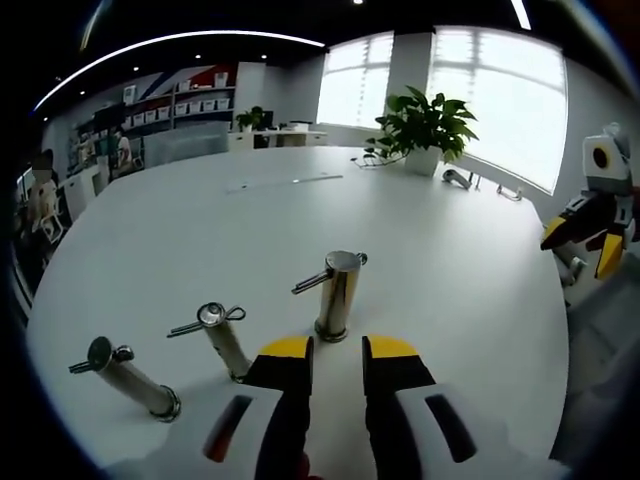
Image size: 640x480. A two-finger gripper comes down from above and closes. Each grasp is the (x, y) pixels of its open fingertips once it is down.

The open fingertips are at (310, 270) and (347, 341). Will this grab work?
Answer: Yes

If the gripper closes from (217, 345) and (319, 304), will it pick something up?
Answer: No

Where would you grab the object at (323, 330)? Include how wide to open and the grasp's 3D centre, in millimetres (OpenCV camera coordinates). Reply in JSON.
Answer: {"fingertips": [[308, 269], [356, 342]], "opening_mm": 67, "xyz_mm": [-4, 35, 127]}

